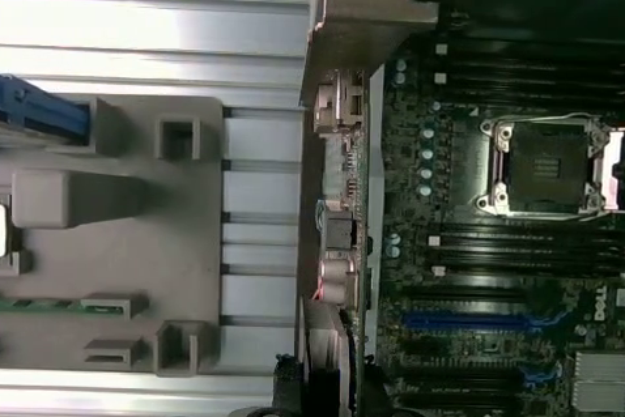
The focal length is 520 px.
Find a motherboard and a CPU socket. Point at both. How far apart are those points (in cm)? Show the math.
Motherboard: at (553, 262), depth ≈ 38.2 cm
CPU socket: at (547, 160), depth ≈ 37.7 cm
Gap in the image plane ≈ 7.6 cm
Depth gap = 38.2 - 37.7 = 0.5 cm
Total distance = √(gap in the image plane² + depth gap²) = √(7.6² + 0.5²) = 7.6 cm
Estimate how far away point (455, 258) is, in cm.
37.9
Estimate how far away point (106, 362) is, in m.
0.37
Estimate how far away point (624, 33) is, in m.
0.35
